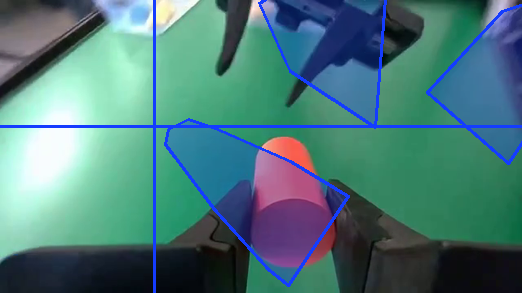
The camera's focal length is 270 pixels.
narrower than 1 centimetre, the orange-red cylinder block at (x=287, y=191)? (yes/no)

No

